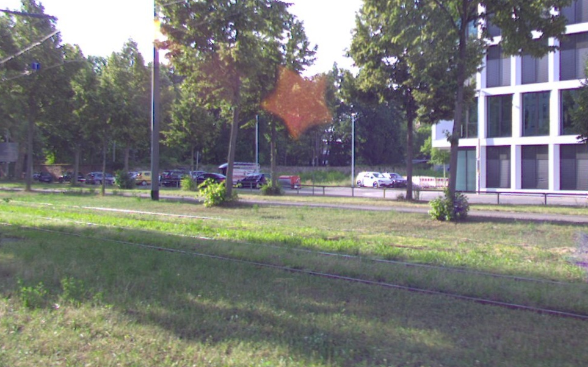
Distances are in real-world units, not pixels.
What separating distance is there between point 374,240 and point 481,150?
31396 millimetres

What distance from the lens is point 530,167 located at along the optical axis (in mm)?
38537

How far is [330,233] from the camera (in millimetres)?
13848

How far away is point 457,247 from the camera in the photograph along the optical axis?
36.3 ft

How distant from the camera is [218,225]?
54.6 feet

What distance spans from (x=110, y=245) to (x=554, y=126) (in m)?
32.3

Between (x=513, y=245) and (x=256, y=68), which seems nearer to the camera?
(x=513, y=245)

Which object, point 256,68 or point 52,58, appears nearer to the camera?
point 256,68

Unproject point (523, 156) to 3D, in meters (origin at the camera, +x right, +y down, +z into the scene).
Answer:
(15.21, -1.74, 38.84)

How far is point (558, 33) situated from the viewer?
1550 cm

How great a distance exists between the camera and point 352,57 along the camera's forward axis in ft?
96.5

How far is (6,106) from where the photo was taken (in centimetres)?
3865

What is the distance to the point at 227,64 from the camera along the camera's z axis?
67.0 feet

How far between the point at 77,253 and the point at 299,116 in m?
26.7

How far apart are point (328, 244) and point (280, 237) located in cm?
168

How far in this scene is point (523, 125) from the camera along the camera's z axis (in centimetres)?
3912

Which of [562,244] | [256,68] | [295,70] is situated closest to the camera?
[562,244]

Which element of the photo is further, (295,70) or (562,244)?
(295,70)

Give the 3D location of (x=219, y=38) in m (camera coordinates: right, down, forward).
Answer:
(-2.43, -4.73, 20.63)

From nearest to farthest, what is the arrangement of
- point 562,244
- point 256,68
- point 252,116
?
1. point 562,244
2. point 256,68
3. point 252,116

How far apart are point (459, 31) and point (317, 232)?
603 centimetres

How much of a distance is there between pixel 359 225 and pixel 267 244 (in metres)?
4.45

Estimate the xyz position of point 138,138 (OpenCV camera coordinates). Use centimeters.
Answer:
(-1214, -357, 5031)
